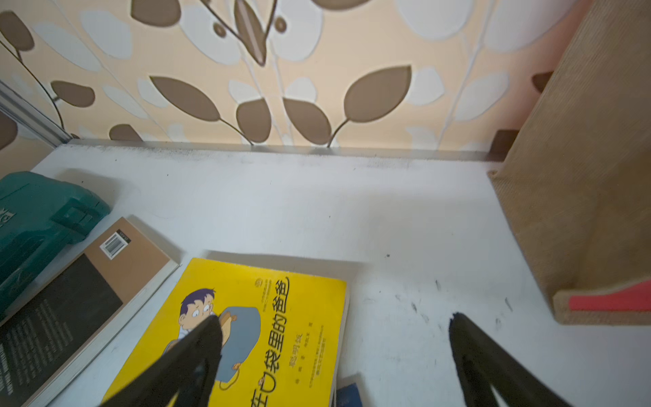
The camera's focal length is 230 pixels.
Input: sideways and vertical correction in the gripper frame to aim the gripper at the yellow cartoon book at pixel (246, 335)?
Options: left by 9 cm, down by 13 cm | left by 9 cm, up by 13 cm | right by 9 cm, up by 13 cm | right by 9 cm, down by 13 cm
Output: left by 9 cm, down by 13 cm
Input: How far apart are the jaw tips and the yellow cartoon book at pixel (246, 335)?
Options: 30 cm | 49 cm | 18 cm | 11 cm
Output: 18 cm
